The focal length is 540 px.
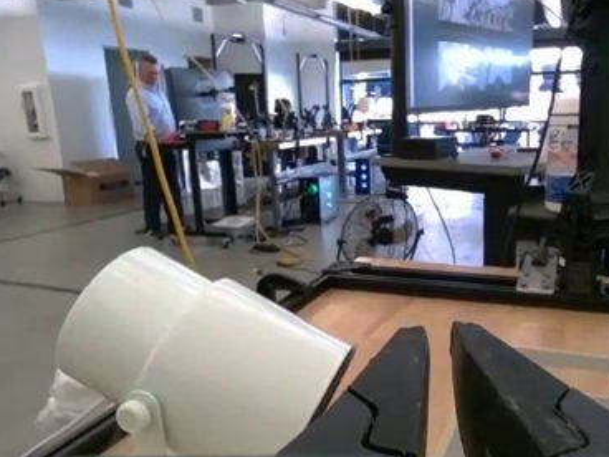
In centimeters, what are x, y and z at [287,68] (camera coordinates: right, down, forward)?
(-15.4, -162.7, 560.7)

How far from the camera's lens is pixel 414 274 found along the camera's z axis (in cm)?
83.3

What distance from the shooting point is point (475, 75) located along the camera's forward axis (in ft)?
4.898

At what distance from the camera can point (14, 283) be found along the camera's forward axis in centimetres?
410.8

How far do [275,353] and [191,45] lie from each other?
5.949 metres

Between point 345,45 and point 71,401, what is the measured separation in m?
4.754

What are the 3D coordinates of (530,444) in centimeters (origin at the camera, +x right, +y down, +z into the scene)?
(2.7, 2.6, 6.1)

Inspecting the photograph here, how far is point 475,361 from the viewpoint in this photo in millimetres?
84

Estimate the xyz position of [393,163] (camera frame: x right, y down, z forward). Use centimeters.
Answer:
(22.6, -16.4, 134.0)

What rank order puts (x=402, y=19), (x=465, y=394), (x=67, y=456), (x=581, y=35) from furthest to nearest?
(x=402, y=19) → (x=581, y=35) → (x=67, y=456) → (x=465, y=394)

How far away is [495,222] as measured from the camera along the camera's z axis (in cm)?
114.6

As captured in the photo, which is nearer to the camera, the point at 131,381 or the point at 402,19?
the point at 131,381

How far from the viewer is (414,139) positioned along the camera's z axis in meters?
1.313

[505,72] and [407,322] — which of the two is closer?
[407,322]

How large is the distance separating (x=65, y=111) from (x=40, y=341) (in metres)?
3.875

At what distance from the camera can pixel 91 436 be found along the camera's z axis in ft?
1.518

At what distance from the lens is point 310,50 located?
18.236ft

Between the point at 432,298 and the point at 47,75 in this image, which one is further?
the point at 47,75

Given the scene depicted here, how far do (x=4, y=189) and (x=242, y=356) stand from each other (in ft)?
22.990

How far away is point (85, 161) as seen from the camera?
20.962 feet

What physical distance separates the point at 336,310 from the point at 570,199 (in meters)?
0.346

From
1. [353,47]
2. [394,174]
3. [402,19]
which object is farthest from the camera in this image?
[353,47]

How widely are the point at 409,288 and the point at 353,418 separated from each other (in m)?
0.736
